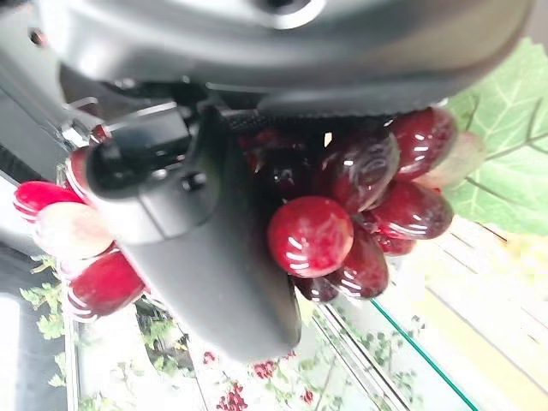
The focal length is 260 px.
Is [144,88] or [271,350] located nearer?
[144,88]

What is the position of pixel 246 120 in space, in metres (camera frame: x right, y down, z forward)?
(-0.007, -0.025, 0.069)

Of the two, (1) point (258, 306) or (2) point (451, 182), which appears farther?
(2) point (451, 182)

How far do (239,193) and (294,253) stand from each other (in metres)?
0.02

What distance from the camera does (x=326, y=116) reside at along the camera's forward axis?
5.9 cm

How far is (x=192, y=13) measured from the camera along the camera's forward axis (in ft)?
0.13

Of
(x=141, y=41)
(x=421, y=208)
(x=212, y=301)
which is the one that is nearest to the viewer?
(x=141, y=41)

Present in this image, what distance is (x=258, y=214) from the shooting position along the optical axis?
0.245ft

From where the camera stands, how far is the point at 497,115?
0.357ft

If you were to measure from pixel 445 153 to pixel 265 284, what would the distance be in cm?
7.3

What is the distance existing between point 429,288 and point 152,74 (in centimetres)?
67.1

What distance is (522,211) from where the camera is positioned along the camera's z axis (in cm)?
11.6

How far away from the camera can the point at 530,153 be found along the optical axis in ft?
0.35

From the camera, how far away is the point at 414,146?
84 millimetres

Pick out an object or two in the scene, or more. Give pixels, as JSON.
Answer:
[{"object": "red grapes", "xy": [310, 235]}]

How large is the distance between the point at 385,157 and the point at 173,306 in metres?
0.07

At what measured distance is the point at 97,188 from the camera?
51 mm

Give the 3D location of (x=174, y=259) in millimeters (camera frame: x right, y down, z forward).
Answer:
(-22, 10, 57)
